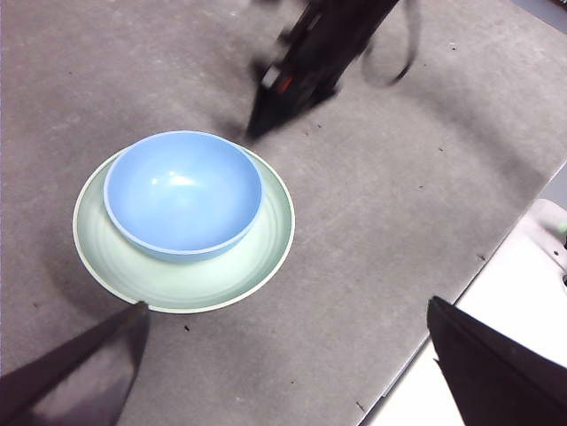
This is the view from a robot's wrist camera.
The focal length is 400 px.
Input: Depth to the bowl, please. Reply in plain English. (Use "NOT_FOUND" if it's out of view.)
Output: The camera's distance to the bowl comes out to 39.8 centimetres.
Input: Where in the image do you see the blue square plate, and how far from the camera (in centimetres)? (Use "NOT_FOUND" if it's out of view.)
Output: NOT_FOUND
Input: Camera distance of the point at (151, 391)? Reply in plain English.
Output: The point at (151, 391) is at a depth of 31.2 centimetres.
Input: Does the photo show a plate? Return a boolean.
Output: true
